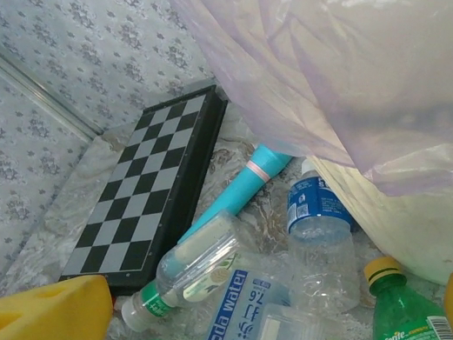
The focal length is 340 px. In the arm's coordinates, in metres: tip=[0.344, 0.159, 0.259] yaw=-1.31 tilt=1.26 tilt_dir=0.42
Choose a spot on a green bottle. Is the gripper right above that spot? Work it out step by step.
Green bottle: pixel (414, 337)
Where the gripper would land: below the image
Offset right in the image ≈ 0.011 m
Offset up in the image ≈ 0.033 m
Image right, in the arm's axes = (cos(yaw), sin(yaw)) = (cos(-1.31), sin(-1.31)) = (0.258, -0.966)
Image up, in the arm's axes = (-sin(yaw), cos(yaw)) = (0.966, 0.258)
Move = offset right × image right + offset up × image up = 0.011 × (0.258, -0.966) + 0.033 × (0.966, 0.258) = (0.035, -0.002) m
New position = tip + move = (0.344, 0.159) + (0.035, -0.002) = (0.379, 0.157) m
Length of the move = √(0.035² + (-0.002)²) = 0.035 m
Lined up (within 0.02 m)? 0.035 ≥ 0.02, so no
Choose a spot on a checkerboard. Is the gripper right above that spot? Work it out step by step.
Checkerboard: pixel (143, 211)
Where the gripper would land: below the image
Offset right in the image ≈ -0.300 m
Offset up in the image ≈ 0.249 m
Image right, in the arm's axes = (cos(yaw), sin(yaw)) = (cos(-1.31), sin(-1.31)) = (0.258, -0.966)
Image up, in the arm's axes = (-sin(yaw), cos(yaw)) = (0.966, 0.258)
Move = offset right × image right + offset up × image up = -0.300 × (0.258, -0.966) + 0.249 × (0.966, 0.258) = (0.163, 0.354) m
New position = tip + move = (0.344, 0.159) + (0.163, 0.354) = (0.507, 0.513) m
Length of the move = √(0.163² + 0.354²) = 0.390 m
Lined up (within 0.02 m)? 0.390 ≥ 0.02, so no
